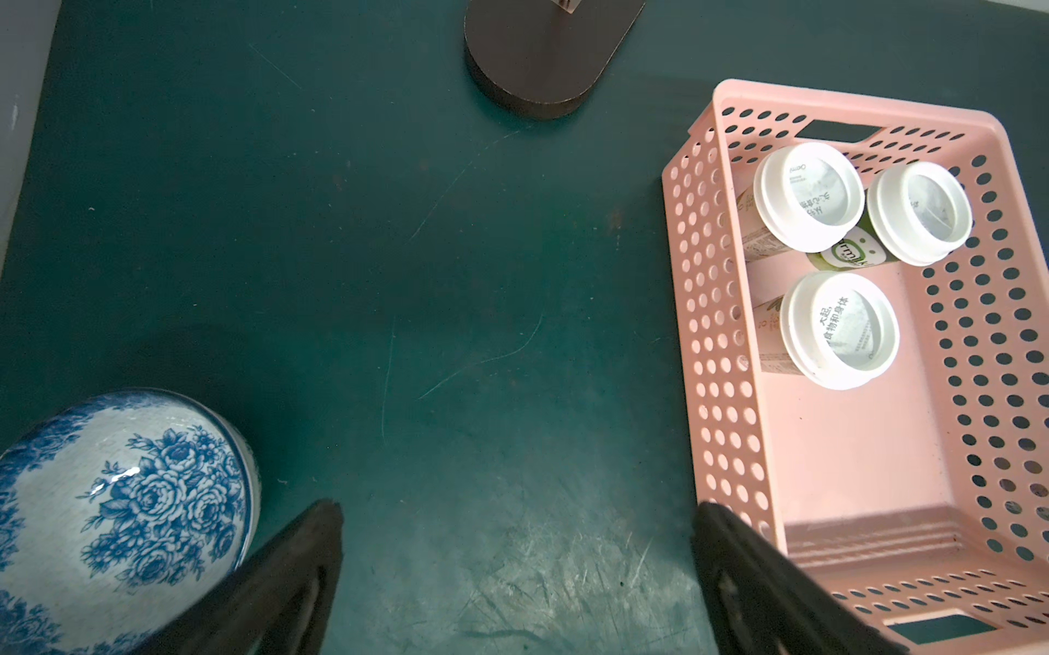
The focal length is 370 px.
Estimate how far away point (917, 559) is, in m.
0.28
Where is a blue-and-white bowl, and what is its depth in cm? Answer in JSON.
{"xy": [129, 483], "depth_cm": 20.5}
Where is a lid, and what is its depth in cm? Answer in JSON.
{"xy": [919, 210], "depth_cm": 26.1}
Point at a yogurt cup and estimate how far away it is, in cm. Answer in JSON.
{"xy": [828, 328], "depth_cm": 23.8}
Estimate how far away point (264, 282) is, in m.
0.25
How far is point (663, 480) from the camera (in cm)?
27.0
